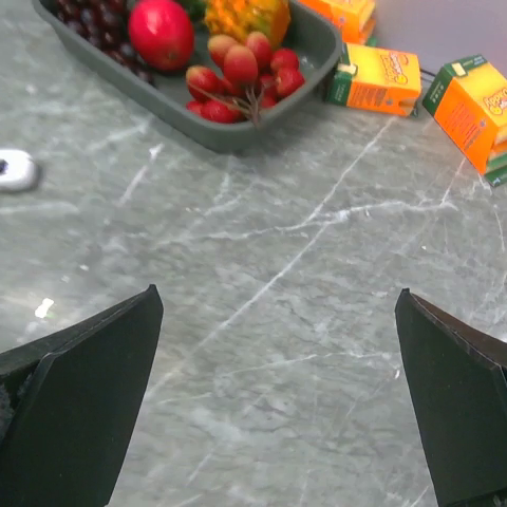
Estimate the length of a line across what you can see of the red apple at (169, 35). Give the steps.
Actual span ≈ 7.7 cm
Opposite edges: (129, 35), (193, 35)
Apparent span = 193 − 129 = 64 px
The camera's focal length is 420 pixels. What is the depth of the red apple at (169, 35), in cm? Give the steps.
Depth = focal length × actual span ÷ apparent span = 420 × 7.7 ÷ 64 = 50.5 cm
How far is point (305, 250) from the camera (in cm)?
45.8
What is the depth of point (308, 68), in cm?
55.2
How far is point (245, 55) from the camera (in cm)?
45.8
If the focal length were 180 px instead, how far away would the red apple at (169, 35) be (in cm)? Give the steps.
Depth = focal length × actual span ÷ apparent span = 180 × 7.7 ÷ 64 = 21.7 cm
